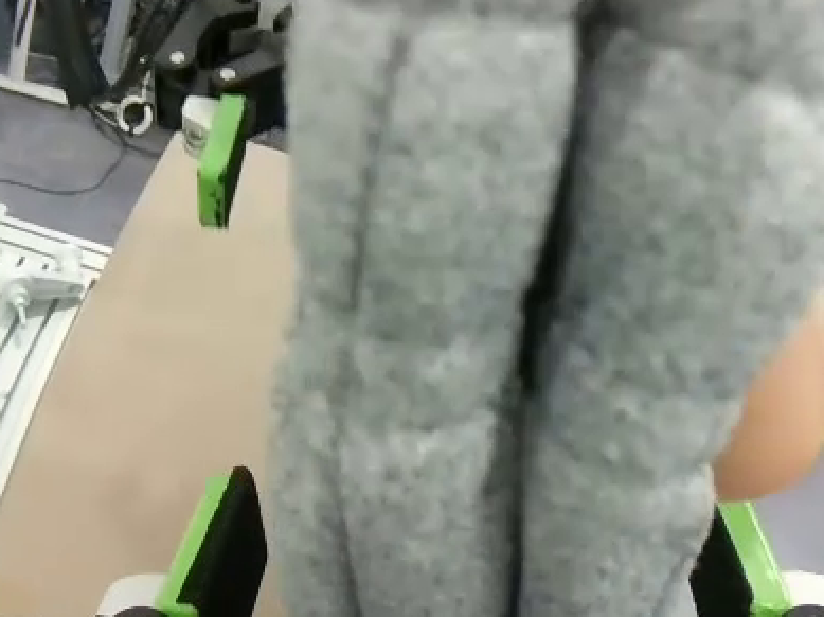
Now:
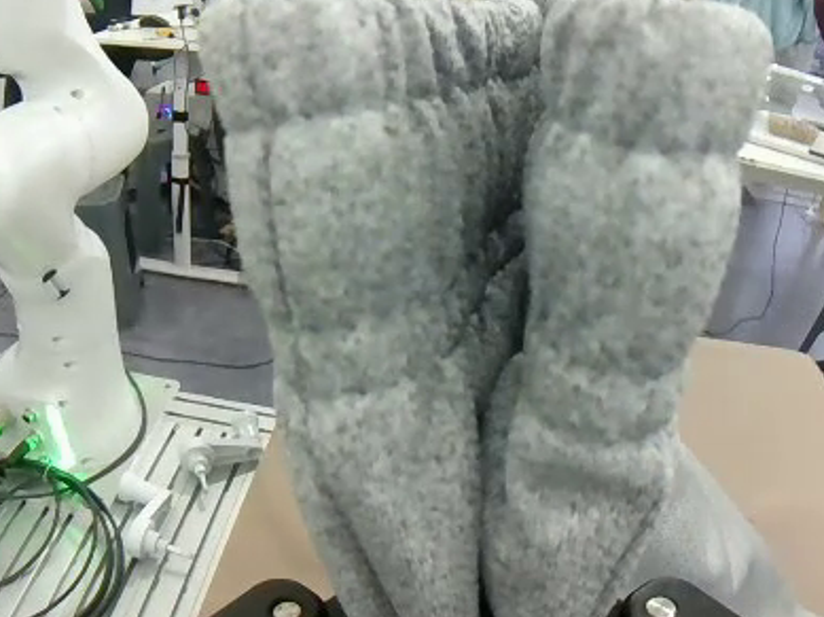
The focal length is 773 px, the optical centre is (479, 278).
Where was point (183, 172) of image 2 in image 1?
out of view
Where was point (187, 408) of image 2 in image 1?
[11, 234]
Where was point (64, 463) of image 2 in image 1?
out of view
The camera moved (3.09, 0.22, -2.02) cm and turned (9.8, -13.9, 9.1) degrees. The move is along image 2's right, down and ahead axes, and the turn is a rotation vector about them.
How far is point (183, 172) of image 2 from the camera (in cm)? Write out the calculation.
Match in image 1: out of view, so can't triangulate
Depth by eye ≈ 228.1 cm
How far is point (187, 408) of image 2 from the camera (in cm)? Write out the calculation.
Match in image 1: (11, 234)
Lens distortion: too large to triangulate
Depth by eye ≈ 84.8 cm
